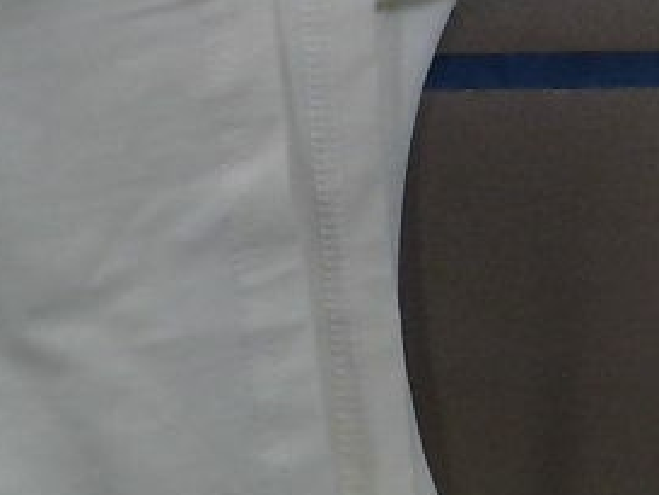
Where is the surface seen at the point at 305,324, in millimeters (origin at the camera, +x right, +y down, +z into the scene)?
(-6, 21, 298)

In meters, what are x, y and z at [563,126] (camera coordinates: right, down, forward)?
(0.061, -0.031, 0.309)

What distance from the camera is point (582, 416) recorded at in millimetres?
297

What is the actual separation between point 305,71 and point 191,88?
31mm

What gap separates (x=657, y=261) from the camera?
0.992 ft

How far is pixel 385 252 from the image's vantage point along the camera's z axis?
0.983ft

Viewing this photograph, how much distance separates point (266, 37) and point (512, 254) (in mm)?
88

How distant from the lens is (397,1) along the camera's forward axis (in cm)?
30.8

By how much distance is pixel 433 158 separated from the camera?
1.011 ft

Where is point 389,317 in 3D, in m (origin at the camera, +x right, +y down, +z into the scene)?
(0.016, 0.019, 0.299)

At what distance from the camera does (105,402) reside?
29.5 centimetres

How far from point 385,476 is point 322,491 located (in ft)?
0.055

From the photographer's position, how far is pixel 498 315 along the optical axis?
301 mm

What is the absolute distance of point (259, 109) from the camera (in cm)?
30.4

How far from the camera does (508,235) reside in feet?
0.999

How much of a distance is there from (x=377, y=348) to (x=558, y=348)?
4.6cm

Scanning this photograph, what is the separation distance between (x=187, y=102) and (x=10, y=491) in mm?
116

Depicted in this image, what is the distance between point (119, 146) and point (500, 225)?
0.343ft
